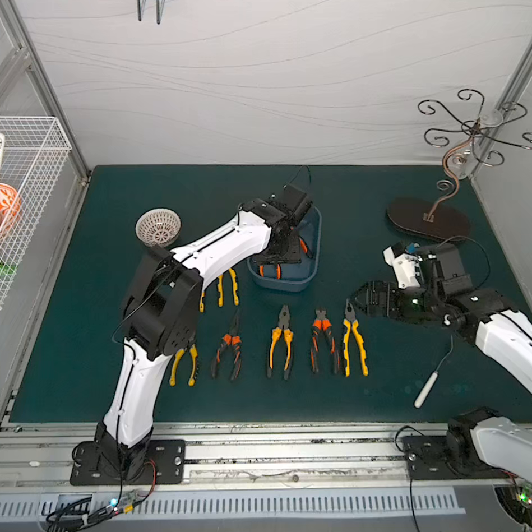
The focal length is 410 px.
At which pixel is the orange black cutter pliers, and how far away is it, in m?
(322, 324), 0.914 m
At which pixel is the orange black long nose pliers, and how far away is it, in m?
(228, 340), 0.888 m
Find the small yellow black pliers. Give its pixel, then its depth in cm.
(350, 323), 91.4 cm
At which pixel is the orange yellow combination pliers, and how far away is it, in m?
(283, 327), 0.908 m
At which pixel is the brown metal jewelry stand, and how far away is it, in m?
(411, 215), 1.110 m
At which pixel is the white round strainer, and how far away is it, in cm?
(158, 227), 108.2 cm
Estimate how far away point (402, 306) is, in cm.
73.3
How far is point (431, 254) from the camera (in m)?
0.664
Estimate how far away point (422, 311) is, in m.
0.699
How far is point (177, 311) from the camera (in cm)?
53.0
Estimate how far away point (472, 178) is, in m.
1.287
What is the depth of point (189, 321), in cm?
54.7
